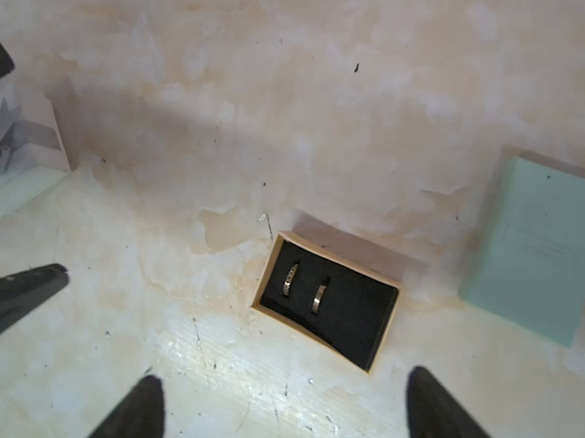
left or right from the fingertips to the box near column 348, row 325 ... right
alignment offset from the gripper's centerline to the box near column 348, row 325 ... 3.4 cm right and 6.2 cm down
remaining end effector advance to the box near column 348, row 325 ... 8.3 cm
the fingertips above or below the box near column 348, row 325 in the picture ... below
